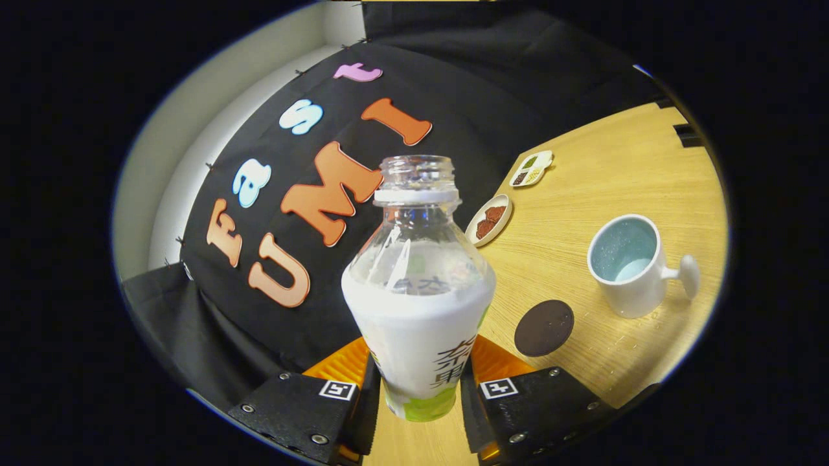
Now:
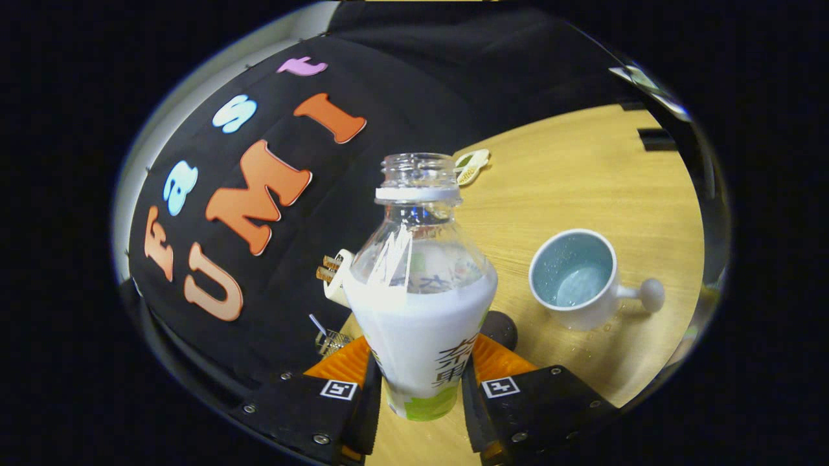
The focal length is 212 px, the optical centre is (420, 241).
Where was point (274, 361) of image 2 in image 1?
[325, 347]
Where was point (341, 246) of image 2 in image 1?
hidden
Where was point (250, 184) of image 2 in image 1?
[325, 181]
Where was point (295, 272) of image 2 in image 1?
hidden
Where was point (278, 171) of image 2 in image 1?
[353, 170]
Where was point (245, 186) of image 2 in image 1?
[320, 183]
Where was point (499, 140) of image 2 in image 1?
[560, 141]
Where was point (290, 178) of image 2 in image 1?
[365, 177]
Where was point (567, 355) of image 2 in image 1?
[616, 343]
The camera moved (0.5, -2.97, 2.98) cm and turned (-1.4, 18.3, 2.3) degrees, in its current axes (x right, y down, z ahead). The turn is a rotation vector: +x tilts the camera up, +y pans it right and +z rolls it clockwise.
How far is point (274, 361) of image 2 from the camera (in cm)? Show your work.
In image 1: (325, 347)
Lens distortion: too large to triangulate
Depth ≈ 56.2 cm
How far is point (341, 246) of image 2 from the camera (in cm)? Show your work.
In image 1: hidden, so can't triangulate
Depth ≈ 66.6 cm
